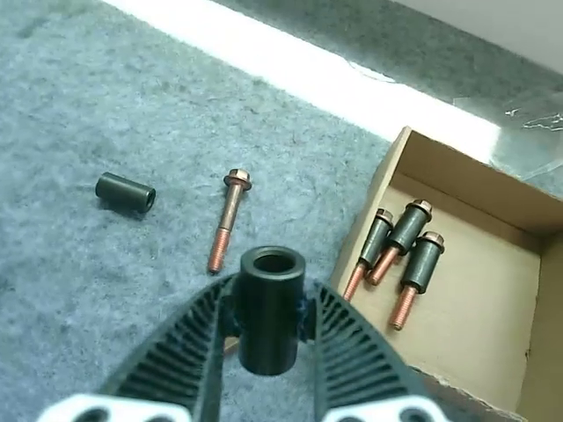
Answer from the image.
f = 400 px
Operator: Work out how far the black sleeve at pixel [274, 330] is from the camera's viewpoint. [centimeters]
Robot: 11.2 cm
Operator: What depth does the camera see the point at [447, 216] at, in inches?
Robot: 12.5 in
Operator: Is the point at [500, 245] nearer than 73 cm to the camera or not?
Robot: yes
